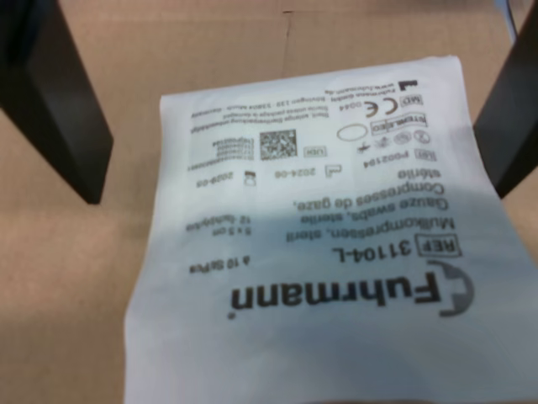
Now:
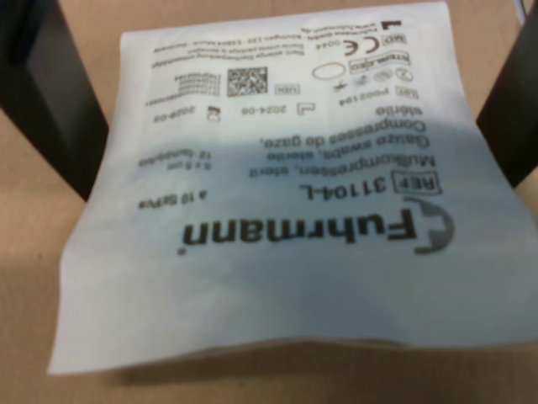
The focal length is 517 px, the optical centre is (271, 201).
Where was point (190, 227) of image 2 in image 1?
[237, 292]
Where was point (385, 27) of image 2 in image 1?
[402, 88]
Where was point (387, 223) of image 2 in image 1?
[413, 286]
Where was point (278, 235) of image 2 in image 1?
[316, 298]
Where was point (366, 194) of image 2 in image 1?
[393, 256]
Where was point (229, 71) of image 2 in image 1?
[261, 134]
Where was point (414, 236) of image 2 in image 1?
[438, 298]
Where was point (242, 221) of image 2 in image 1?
[283, 285]
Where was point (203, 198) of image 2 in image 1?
[246, 263]
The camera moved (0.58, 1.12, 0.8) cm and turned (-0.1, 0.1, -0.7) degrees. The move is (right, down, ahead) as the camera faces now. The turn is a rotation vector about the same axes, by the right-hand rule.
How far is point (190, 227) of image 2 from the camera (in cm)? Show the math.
Match in image 1: (237, 292)
Lens distortion: small
Corrected for the turn = (237, 292) rotated by (0.1, -0.1, 0.7) degrees = (235, 291)
Disparity in y = 291 − 227 = 64 px
Pixels from centre = 291 − 201 = 90 px
Depth = (focal length × move down − pixels from centre × move ahead) / disparity = (517 × 1.12 − 90 × 0.8) / 64 = (579.04 − 72) / 64 = 507.04 / 64 = 7.9 cm
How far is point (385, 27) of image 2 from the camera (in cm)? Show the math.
Match in image 1: (402, 88)
Lens distortion: small
Corrected for the turn = (402, 88) rotated by (0.1, -0.1, 0.7) degrees = (402, 89)
Disparity in y = 89 − 27 = 62 px
Pixels from centre = 89 − 201 = -112 px
Depth = (focal length × move down − pixels from centre × move ahead) / disparity = (517 × 1.12 − (-112) × 0.8) / 62 = (579.04 − (-89.6)) / 62 = 668.64 / 62 = 10.8 cm
